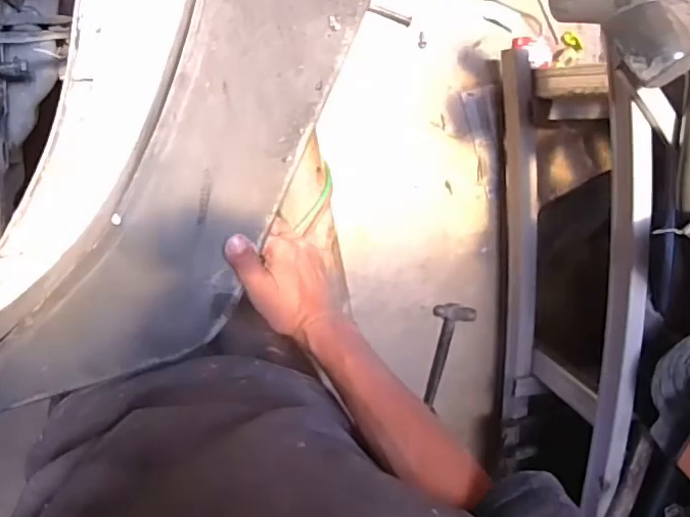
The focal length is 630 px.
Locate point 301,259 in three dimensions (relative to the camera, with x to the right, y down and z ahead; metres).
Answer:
(-0.043, 0.001, 0.628)

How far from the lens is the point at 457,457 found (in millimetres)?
508

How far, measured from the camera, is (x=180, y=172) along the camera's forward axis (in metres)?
0.555

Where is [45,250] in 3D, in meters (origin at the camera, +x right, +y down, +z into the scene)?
(-0.246, -0.010, 0.480)

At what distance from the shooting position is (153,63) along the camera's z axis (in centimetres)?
50.8

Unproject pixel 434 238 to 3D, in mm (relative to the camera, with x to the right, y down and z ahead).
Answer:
(235, -53, 1638)

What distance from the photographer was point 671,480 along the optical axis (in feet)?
3.768

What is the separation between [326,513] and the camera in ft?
1.092

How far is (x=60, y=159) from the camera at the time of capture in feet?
1.594

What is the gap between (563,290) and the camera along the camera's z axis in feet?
5.594

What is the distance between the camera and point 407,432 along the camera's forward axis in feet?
1.728

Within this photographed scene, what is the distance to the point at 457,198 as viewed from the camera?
161.7 cm

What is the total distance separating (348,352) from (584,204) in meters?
1.428
